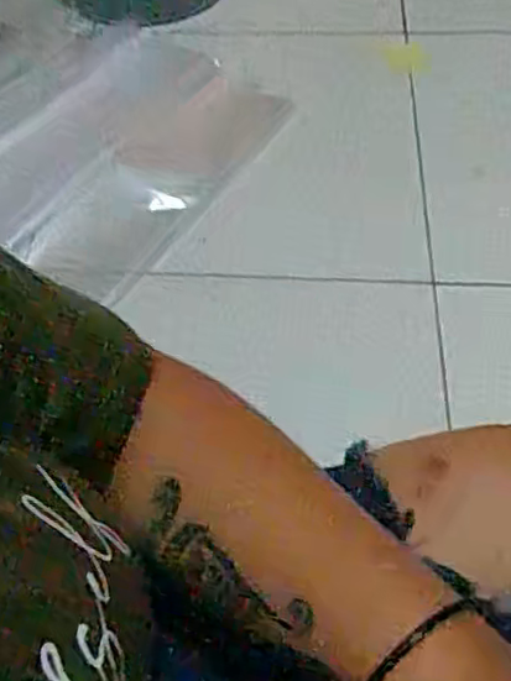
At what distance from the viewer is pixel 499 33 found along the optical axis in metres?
0.964

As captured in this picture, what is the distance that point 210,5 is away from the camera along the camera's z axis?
860mm

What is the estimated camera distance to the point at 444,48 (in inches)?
38.88

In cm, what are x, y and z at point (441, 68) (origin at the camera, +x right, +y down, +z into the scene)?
(24.4, -35.9, 103.1)

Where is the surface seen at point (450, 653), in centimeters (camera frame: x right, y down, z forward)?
(6.0, 9.7, 25.1)

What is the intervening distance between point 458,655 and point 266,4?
77.4 centimetres

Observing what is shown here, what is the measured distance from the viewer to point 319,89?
0.894 metres

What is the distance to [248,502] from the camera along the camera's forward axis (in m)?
0.307

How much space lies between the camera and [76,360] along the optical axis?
29.5 centimetres

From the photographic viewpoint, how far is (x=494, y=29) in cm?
96.0

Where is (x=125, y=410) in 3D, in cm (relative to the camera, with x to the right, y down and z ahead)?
(-5.1, 2.7, 30.3)

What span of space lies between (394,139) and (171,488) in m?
0.702

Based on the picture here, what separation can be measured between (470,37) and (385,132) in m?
0.190

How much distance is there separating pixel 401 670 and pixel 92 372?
14.8 cm

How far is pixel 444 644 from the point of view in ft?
0.829

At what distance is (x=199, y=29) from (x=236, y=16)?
0.051 metres

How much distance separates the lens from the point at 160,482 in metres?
0.304
